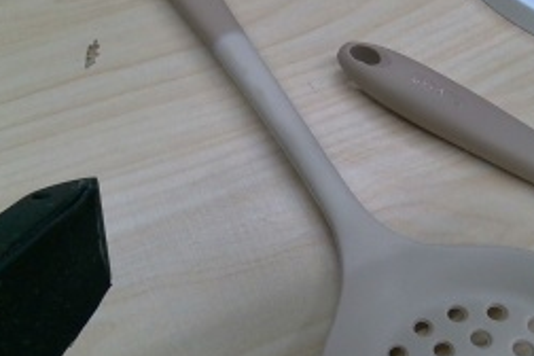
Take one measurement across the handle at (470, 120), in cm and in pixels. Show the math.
Physical size: about 2.1 cm
Edge pixels: (457, 145), (482, 99)
Size in the image = sqrt((482 - 457)^2 + (145 - 99)^2) = 52 px
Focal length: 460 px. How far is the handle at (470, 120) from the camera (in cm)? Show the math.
Depth = focal length * physical size / size in the image = 460 * 2.1 / 52 = 18.6 cm
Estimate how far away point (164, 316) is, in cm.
16.8
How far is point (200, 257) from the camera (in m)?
0.176
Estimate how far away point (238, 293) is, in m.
0.171
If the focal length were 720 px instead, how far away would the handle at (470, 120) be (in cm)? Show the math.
Depth = focal length * physical size / size in the image = 720 * 2.1 / 52 = 29.1 cm
